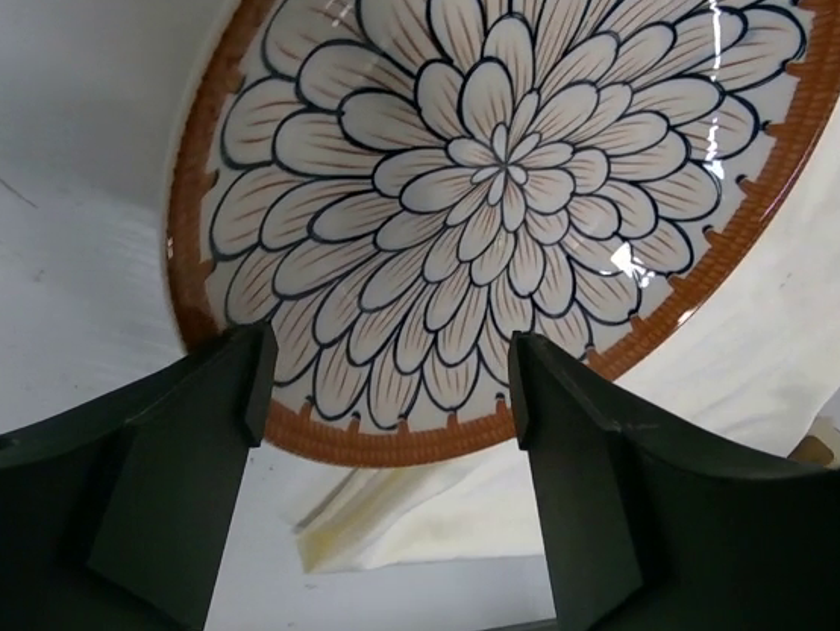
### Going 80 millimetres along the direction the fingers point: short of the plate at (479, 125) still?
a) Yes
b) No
b

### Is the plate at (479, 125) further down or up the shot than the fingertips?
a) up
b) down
a

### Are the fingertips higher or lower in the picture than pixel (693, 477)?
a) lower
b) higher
b

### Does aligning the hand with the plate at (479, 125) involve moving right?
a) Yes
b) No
a

